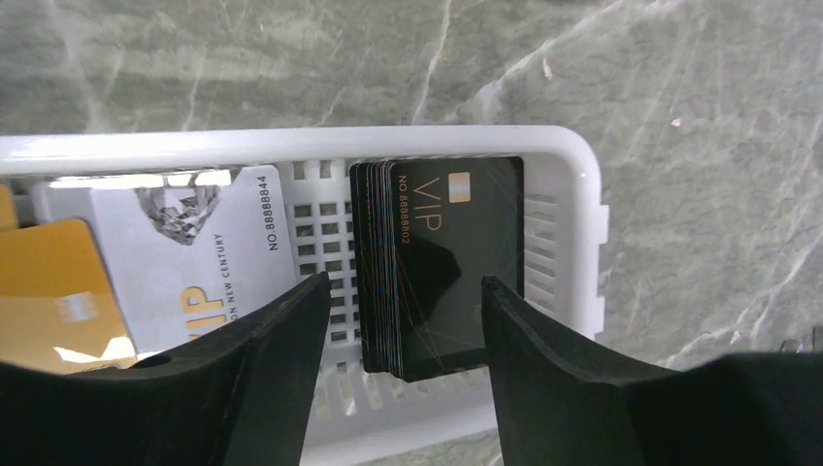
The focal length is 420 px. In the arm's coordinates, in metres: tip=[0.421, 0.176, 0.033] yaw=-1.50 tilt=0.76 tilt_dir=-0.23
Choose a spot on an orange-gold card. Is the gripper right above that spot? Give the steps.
Orange-gold card: at (10, 223)
Going straight down, the gripper lands at: (399, 279)
Gap right in the image ≈ -0.116 m
Gap up in the image ≈ 0.025 m
Image right, in the arm's axes = (cos(yaw), sin(yaw)) = (cos(-1.50), sin(-1.50)) = (0.071, -0.997)
Image up, in the arm's axes = (-sin(yaw), cos(yaw)) = (0.997, 0.071)
Move = gap right × image right + gap up × image up = -0.116 × (0.071, -0.997) + 0.025 × (0.997, 0.071) = (0.017, 0.117) m
Target = tip + move = (0.421, 0.176) + (0.017, 0.117) = (0.438, 0.293) m
Length of the move = √(0.017² + 0.117²) = 0.118 m
Lined up (within 0.02 m)? 0.118 ≥ 0.02, so no
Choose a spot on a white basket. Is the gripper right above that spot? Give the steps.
White basket: at (381, 416)
Going straight down, the gripper lands at: (399, 279)
Gap right in the image ≈ -0.004 m
Gap up in the image ≈ -0.069 m
Image right, in the arm's axes = (cos(yaw), sin(yaw)) = (cos(-1.50), sin(-1.50)) = (0.071, -0.997)
Image up, in the arm's axes = (-sin(yaw), cos(yaw)) = (0.997, 0.071)
Move = gap right × image right + gap up × image up = -0.004 × (0.071, -0.997) + (-0.069) × (0.997, 0.071) = (-0.069, -0.001) m
Target = tip + move = (0.421, 0.176) + (-0.069, -0.001) = (0.352, 0.175) m
Length of the move = √((-0.069)² + (-0.001)²) = 0.069 m
Lined up (within 0.02 m)? 0.069 ≥ 0.02, so no
